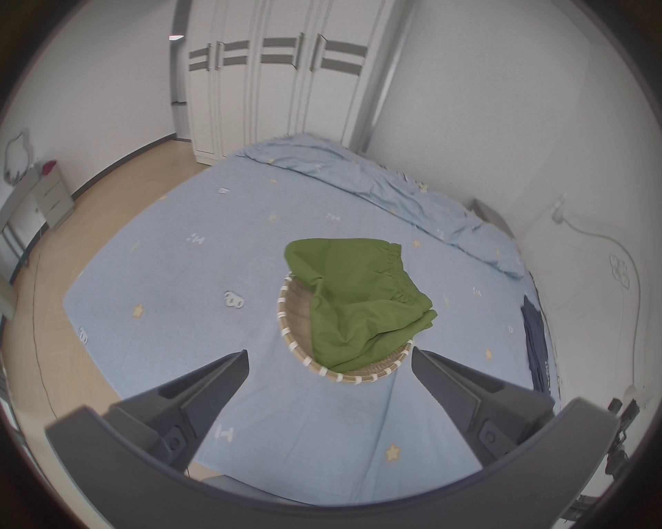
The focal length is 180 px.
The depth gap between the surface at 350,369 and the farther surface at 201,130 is 922 millimeters.
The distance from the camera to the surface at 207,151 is 1344 millimeters.
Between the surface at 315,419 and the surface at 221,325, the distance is 251 millimeters.
